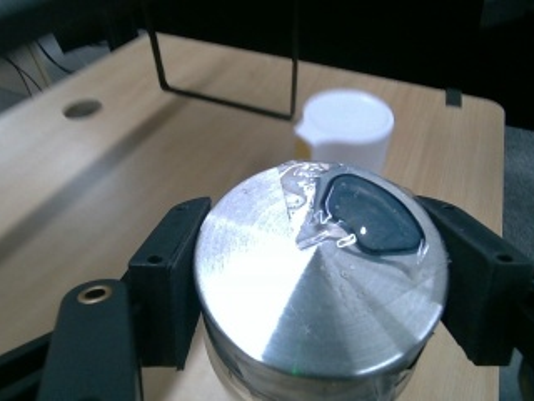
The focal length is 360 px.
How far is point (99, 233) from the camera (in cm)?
45.6
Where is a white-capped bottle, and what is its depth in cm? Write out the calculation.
Position in the image: (344, 126)
Opposite edges: (301, 117), (391, 136)
Apparent size = √((391 - 301)² + (136 - 117)²) = 92 px
Physical size ≈ 9.0 cm
Depth = focal length · physical size / apparent size = 360 · 9.0 / 92 = 35.2 cm
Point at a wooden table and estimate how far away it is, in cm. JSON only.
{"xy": [44, 184], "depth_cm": 51.4}
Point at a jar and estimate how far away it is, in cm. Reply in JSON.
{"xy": [321, 284], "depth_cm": 7.4}
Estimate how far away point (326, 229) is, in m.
0.083
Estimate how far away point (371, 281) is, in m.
0.075
